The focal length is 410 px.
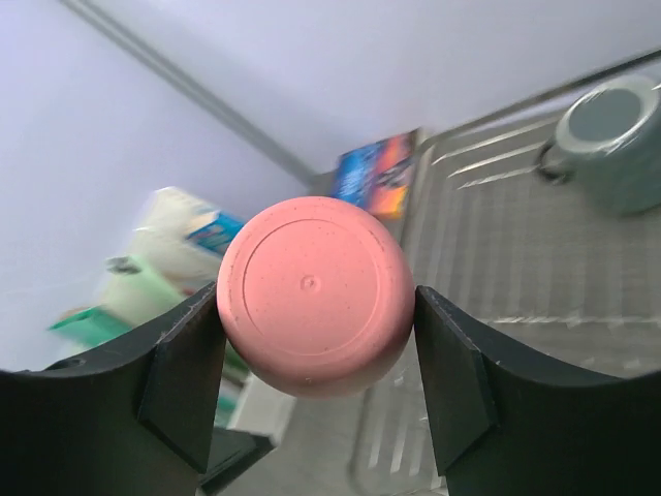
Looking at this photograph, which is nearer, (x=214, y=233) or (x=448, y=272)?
(x=448, y=272)

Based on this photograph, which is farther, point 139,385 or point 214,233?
point 214,233

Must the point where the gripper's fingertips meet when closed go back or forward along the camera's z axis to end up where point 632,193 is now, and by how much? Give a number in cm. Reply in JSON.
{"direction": "forward", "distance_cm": 20.7}

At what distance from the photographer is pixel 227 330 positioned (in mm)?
115

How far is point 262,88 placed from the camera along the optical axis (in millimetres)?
721

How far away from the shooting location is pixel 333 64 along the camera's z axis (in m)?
0.61

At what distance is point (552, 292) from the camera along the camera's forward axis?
16.41 inches

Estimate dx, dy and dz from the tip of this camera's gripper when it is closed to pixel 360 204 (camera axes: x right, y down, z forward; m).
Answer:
(0.052, -0.093, 0.549)

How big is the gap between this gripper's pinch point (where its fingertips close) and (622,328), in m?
0.34

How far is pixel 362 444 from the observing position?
19.59 inches

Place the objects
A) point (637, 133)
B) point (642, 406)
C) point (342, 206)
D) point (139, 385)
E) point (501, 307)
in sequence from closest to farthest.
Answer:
1. point (642, 406)
2. point (139, 385)
3. point (342, 206)
4. point (637, 133)
5. point (501, 307)

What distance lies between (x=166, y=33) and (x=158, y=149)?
196mm

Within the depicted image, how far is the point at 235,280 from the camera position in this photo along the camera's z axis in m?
0.12

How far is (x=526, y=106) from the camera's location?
0.43 metres

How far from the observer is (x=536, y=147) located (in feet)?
1.70

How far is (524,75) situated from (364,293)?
0.51m

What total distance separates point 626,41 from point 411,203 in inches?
12.42

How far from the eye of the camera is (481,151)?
0.58 meters

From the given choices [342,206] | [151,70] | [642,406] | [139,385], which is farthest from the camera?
[151,70]

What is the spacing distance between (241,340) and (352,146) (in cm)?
71.3

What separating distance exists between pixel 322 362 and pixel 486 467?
1.85 inches

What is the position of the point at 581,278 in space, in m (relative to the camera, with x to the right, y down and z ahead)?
(0.251, 0.031, 0.402)

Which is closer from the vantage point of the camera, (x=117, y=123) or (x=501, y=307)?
(x=501, y=307)

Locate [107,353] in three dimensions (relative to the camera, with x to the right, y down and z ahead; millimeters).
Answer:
(-46, 22, 82)

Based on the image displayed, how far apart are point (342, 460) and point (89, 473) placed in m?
0.51

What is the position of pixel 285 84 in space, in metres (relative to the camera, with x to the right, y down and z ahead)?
(-0.079, -0.279, 0.689)

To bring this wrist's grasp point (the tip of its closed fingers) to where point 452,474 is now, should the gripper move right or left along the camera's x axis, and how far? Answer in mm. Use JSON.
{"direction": "right", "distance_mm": 32}
